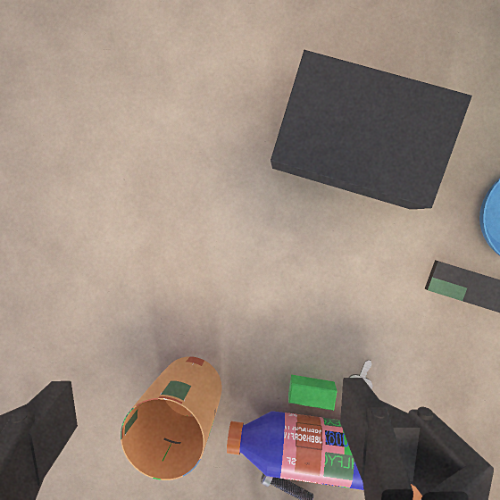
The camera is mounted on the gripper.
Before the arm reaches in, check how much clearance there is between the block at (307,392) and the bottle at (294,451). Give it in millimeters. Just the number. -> 9
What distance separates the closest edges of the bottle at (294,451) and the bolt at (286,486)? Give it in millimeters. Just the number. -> 17
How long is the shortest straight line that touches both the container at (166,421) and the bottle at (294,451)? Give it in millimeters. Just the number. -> 18
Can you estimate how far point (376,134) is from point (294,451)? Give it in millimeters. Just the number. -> 298
